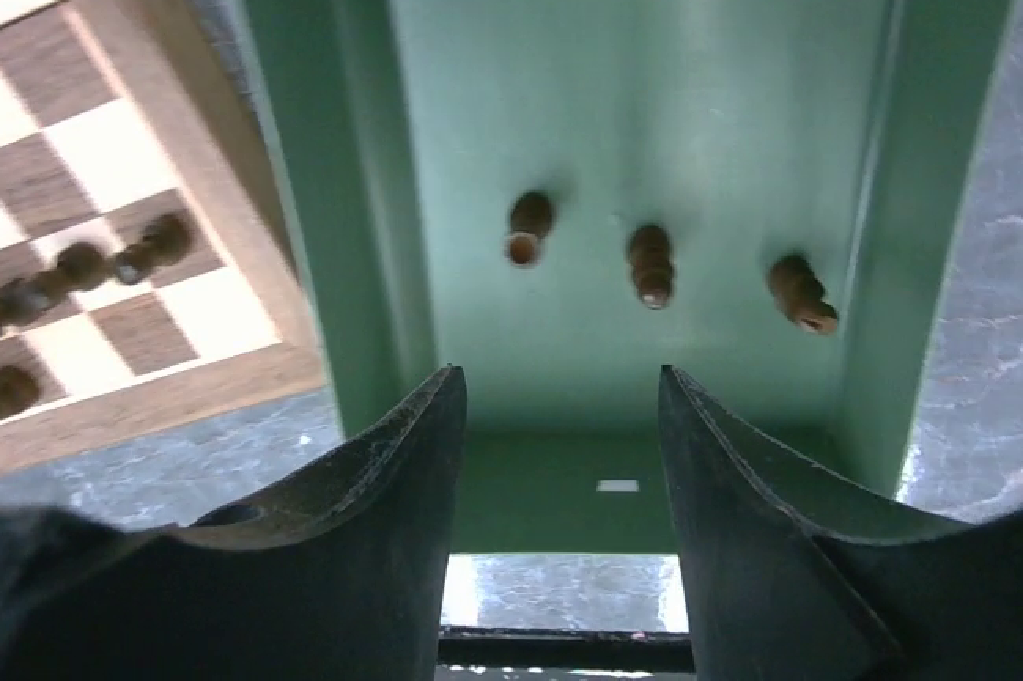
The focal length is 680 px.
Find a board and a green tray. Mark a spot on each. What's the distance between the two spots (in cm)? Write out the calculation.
Board: at (84, 134), depth: about 21.1 cm
Green tray: at (718, 82), depth: about 22.0 cm
Offset across the image: about 20.2 cm
Depth offset = 22.0 - 21.1 = 0.9 cm
Total distance = sqrt(offset across the image^2 + depth offset^2) = sqrt(20.2^2 + 0.9^2) = 20.2 cm
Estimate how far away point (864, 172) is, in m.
0.23
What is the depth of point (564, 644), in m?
0.36
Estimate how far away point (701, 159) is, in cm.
23.2
